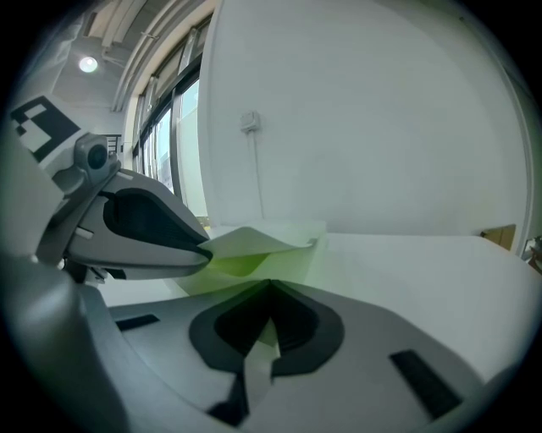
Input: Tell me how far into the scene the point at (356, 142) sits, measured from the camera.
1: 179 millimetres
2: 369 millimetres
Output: 2: 369 millimetres
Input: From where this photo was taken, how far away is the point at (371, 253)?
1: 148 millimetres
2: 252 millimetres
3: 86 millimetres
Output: 2: 252 millimetres
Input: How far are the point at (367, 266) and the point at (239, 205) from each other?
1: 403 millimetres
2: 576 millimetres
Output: 2: 576 millimetres
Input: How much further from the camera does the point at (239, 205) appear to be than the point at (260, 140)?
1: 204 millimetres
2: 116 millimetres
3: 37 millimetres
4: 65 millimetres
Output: 2: 116 millimetres
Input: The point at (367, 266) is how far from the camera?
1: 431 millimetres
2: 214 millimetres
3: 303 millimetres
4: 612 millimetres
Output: 2: 214 millimetres
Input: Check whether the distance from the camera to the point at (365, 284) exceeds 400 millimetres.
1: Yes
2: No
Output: 2: No
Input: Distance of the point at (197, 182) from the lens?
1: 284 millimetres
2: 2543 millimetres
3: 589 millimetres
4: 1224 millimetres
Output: 4: 1224 millimetres
